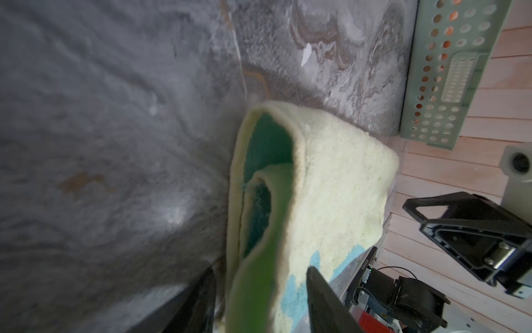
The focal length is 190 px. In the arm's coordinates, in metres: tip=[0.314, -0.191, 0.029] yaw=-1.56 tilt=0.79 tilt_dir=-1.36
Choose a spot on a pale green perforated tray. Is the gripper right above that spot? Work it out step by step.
Pale green perforated tray: pixel (458, 27)
Going straight down, the gripper lands at: (235, 258)
Error right in the picture: about 0.311 m
Error up in the picture: about 0.161 m
Picture right, in the arm's axes = (cos(yaw), sin(yaw)) = (cos(-1.56), sin(-1.56)) = (0.011, -1.000)
Picture up, in the arm's axes = (-sin(yaw), cos(yaw)) = (1.000, 0.011)
Move = error right * picture right + error up * picture up = 0.311 * (0.011, -1.000) + 0.161 * (1.000, 0.011) = (0.164, -0.309) m
Goal = tip + move = (0.314, -0.191) + (0.164, -0.309) = (0.478, -0.500) m
Distance to move = sqrt(0.164^2 + (-0.309)^2) = 0.350 m
Lined up (within 0.02 m)? 0.350 >= 0.02, so no
